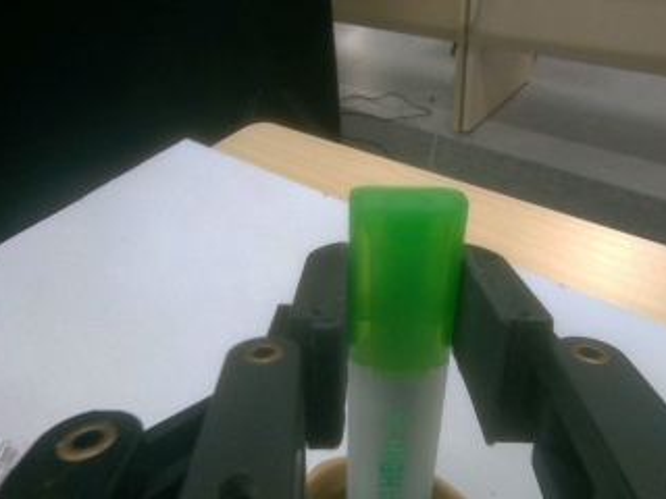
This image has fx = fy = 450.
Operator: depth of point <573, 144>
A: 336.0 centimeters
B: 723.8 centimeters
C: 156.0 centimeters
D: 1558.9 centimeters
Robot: C
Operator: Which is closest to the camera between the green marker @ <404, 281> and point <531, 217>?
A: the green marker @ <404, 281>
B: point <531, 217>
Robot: A
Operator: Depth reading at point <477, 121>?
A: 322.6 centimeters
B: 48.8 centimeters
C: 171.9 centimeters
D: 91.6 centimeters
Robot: C
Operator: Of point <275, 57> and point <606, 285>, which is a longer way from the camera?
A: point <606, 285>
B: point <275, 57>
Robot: B
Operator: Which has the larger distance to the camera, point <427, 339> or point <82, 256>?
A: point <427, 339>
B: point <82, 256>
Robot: B
